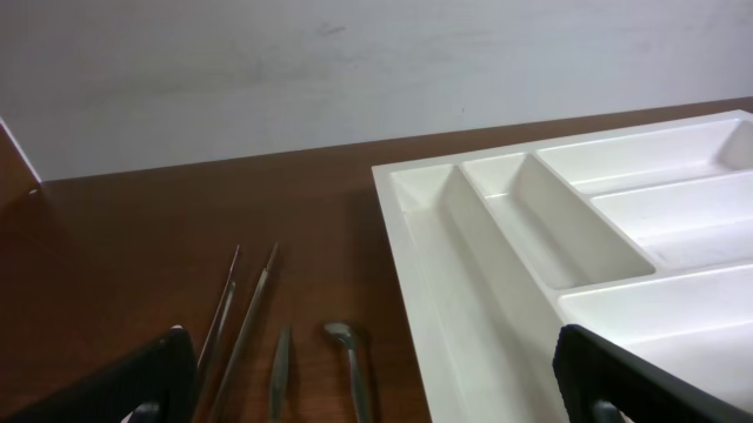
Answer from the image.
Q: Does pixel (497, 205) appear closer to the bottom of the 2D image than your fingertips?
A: No
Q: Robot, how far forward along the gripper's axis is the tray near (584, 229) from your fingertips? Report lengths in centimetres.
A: Approx. 22.1 cm
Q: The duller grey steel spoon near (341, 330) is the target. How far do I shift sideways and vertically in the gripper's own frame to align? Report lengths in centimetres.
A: Left: 2.8 cm, down: 14.3 cm
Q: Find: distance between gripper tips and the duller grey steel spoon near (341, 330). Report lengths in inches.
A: Approx. 8.5 in
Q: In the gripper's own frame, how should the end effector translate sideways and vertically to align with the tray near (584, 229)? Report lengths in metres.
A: Right: 0.180 m, down: 0.087 m
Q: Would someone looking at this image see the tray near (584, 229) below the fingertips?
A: No
